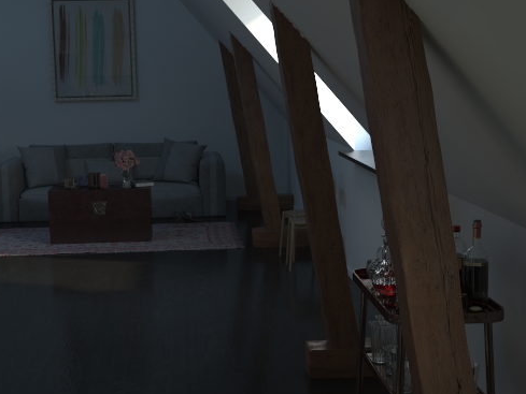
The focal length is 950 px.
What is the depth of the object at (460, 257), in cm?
344.4
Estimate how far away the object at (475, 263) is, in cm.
325.2
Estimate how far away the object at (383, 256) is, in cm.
347.6
